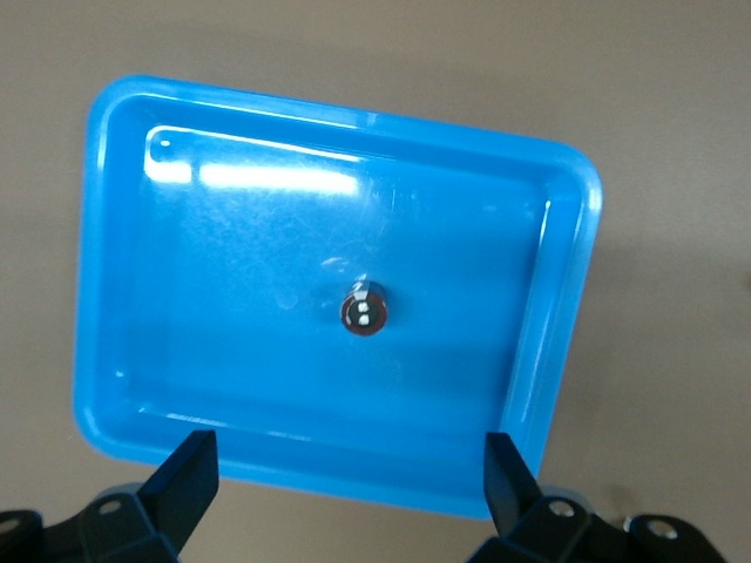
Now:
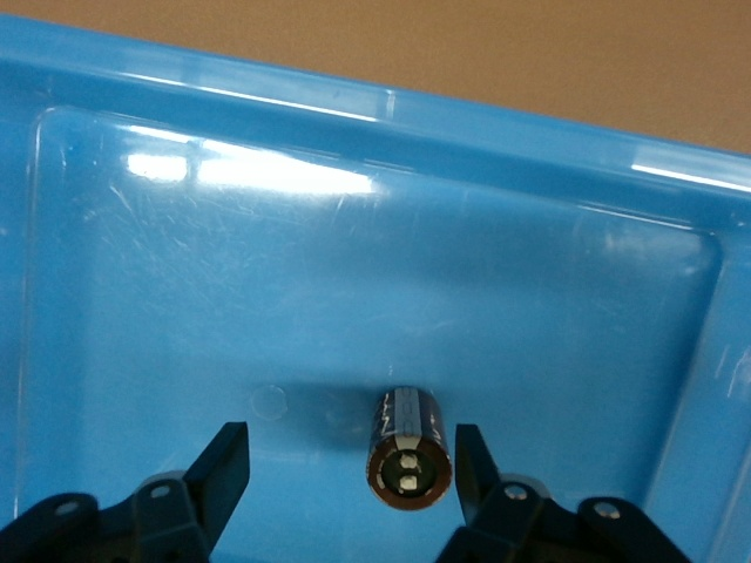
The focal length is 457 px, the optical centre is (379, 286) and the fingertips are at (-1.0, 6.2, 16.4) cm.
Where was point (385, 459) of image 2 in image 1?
[350, 306]
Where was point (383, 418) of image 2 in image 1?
[350, 291]
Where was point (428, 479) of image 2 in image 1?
[374, 317]
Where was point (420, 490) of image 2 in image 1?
[370, 324]
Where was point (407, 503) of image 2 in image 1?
[364, 331]
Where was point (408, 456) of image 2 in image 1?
[362, 304]
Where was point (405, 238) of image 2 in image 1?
[365, 194]
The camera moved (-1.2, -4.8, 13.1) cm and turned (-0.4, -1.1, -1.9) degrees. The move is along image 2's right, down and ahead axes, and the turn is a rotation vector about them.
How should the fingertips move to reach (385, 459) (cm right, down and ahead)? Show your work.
In image 1: (350, 306)
Lens distortion: small
Without the rotation = (350, 306) rotated by (0.4, 1.1, 1.9) degrees = (358, 302)
Disparity in y = 302 - 459 = -157 px
Pixels from centre = 302 - 286 = 16 px
Depth = (focal length * move down - pixels from centre * move ahead) / disparity = (457 * (-4.8) - 16 * 13.1) / (-157) = (-2193.6 - 209.6) / (-157) = -2403.2 / (-157) = 15.3 cm
Right of the camera = (x - centre x) * depth / focal length = (385 - 379) * 15.3 / 457 = 0.2 cm
Down from the camera = (y - centre y) * depth / focal length = (459 - 286) * 15.3 / 457 = 5.8 cm
From the fingertips = (right, down, depth) - fingertips = (0.2, 5.8, 15.3) - (-1.0, 6.2, 16.4) = (1.2, -0.4, -1.1) cm
Between the fingers? yes
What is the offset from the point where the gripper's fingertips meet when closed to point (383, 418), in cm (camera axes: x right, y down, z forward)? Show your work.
In image 1: (350, 291)
Lens distortion: small
Without the rotation = (350, 291) rotated by (0.4, 1.1, 1.9) degrees = (359, 287)
Disparity in y = 287 - 418 = -131 px
Pixels from centre = 287 - 286 = 1 px
Depth = (focal length * move down - pixels from centre * move ahead) / disparity = (457 * (-4.8) - 1 * 13.1) / (-131) = (-2193.6 - 13.1) / (-131) = -2206.7 / (-131) = 16.8 cm
Right of the camera = (x - centre x) * depth / focal length = (383 - 379) * 16.8 / 457 = 0.1 cm
Down from the camera = (y - centre y) * depth / focal length = (418 - 286) * 16.8 / 457 = 4.9 cm
From the fingertips = (right, down, depth) - fingertips = (0.1, 4.9, 16.8) - (-1.0, 6.2, 16.4) = (1.1, -1.3, 0.4) cm
Between the fingers? maybe
